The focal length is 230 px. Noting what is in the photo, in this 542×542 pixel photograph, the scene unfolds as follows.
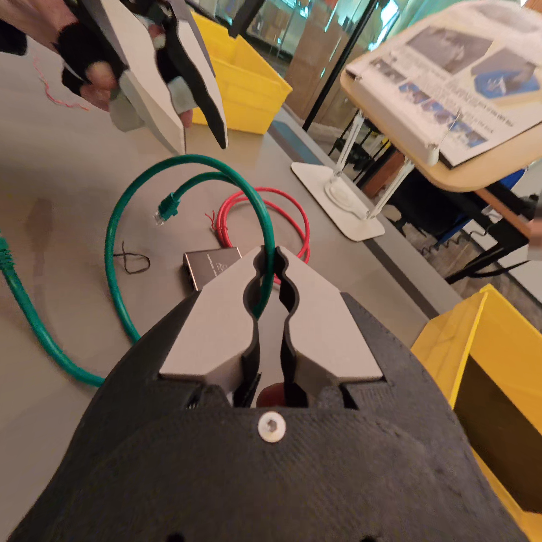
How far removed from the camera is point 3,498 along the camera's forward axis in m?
0.117

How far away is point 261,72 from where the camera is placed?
0.492m

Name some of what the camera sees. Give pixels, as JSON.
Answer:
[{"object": "green cord", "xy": [264, 223]}]

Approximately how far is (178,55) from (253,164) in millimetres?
252

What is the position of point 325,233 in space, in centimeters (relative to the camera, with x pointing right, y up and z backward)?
(9.8, 6.8, -40.8)

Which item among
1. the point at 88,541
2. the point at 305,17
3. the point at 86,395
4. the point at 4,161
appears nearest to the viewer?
the point at 88,541

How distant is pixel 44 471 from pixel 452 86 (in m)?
0.622

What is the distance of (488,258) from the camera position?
1.510m

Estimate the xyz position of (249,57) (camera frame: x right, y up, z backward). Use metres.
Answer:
(-0.049, 0.475, -0.505)

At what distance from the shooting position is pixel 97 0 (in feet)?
0.435

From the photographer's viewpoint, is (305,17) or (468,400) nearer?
(468,400)

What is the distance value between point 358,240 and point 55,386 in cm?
44.4

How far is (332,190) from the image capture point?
0.496 metres

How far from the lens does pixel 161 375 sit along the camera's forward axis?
64 millimetres

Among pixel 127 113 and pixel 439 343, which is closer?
pixel 127 113

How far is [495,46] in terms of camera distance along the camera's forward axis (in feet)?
1.172

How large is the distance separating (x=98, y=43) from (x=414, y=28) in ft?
1.806

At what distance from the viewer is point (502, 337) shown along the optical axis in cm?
33.1
